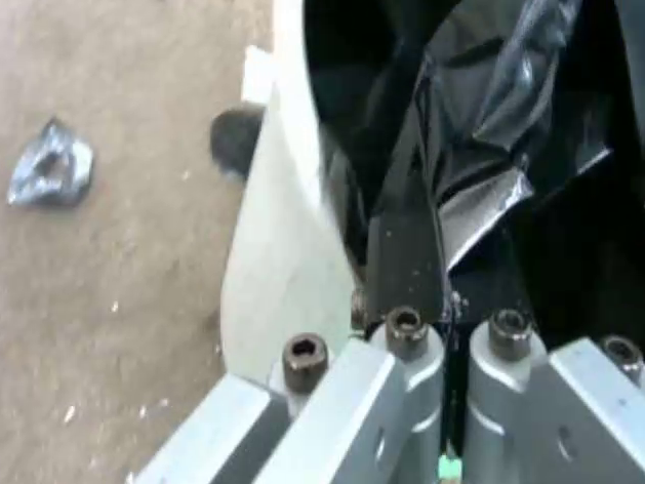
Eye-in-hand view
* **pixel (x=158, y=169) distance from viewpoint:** 14 in
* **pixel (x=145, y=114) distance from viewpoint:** 15 in
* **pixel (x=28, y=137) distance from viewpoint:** 13 in
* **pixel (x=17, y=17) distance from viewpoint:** 14 in
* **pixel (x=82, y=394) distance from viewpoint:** 12 in
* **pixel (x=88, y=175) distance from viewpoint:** 13 in
